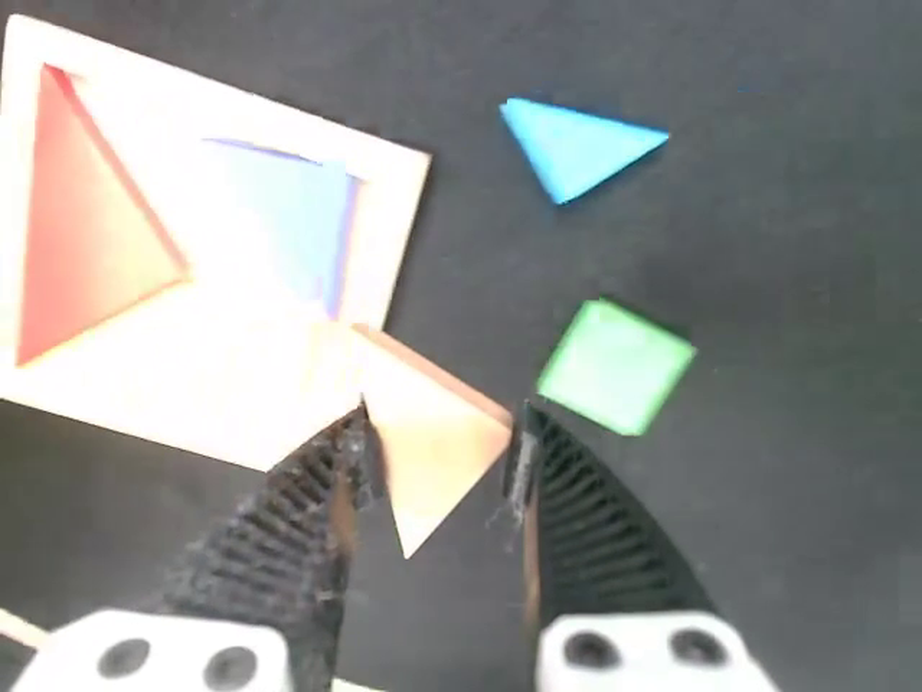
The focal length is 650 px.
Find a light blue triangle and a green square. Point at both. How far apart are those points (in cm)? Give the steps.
Light blue triangle: pixel (579, 143), depth ≈ 19.1 cm
Green square: pixel (617, 366), depth ≈ 21.1 cm
Difference across the image ≈ 6.8 cm
Depth difference = 21.1 − 19.1 = 2.0 cm
Straight-line distance = √(difference across the image² + depth difference²) = √(6.8² + 2.0²) = 7.1 cm
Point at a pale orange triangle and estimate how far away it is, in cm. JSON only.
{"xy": [425, 440], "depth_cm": 12.5}
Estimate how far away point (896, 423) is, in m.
0.232
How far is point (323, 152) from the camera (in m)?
0.198
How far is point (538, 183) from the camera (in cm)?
20.3
